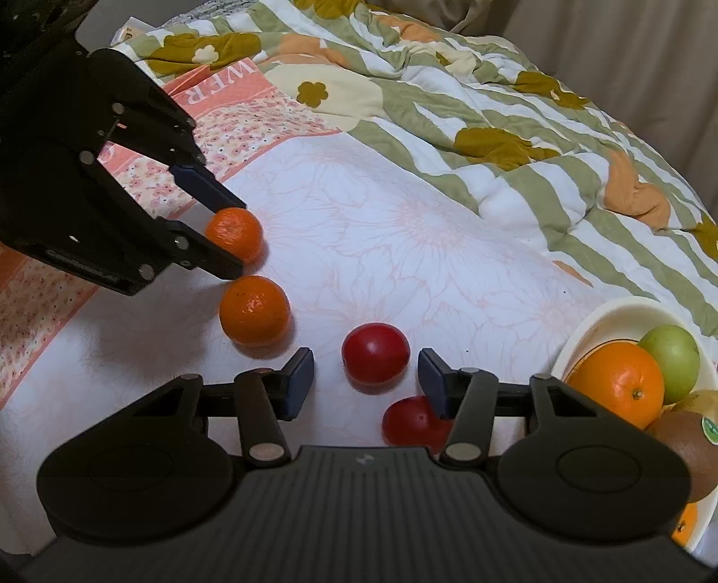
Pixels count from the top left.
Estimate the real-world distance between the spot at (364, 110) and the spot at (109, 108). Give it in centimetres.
55.1 cm.
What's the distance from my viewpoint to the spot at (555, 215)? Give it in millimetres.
460 mm.
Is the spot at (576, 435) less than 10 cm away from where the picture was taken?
Yes.
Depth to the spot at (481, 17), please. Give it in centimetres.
85.1 cm.
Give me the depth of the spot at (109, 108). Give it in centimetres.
11.5 cm.
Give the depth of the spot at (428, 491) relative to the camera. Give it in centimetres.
4.6 cm.
